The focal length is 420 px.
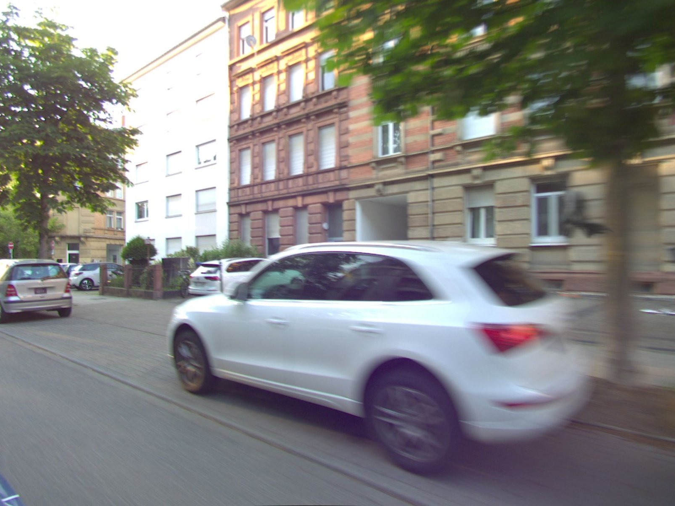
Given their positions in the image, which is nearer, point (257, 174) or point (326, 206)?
point (326, 206)

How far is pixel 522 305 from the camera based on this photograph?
9.33 feet

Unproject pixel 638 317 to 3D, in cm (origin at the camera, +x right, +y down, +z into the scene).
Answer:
(281, 59, 414)

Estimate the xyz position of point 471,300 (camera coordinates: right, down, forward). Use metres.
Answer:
(0.89, 0.30, 2.86)

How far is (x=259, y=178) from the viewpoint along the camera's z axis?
21908mm

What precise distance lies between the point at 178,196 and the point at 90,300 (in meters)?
12.3

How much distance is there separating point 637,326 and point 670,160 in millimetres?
10169

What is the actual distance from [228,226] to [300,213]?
17.2 ft

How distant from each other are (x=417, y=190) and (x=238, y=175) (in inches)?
435

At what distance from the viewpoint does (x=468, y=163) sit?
15002mm

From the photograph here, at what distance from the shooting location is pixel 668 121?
13.4 ft

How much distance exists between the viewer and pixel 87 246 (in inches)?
1637

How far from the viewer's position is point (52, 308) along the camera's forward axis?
34.6 ft

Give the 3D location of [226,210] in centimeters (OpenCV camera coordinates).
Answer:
(-635, -238, 2362)

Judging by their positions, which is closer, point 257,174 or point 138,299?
point 138,299

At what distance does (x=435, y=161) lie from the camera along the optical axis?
621 inches

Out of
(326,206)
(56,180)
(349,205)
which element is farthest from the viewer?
(326,206)

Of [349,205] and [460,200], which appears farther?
[349,205]

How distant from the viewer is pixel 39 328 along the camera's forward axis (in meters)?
9.37

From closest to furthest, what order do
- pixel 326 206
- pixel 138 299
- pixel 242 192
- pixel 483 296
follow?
pixel 483 296 → pixel 138 299 → pixel 326 206 → pixel 242 192

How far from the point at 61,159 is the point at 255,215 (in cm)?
907

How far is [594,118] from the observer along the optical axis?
4.05 meters

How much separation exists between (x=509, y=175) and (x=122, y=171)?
44.8 ft
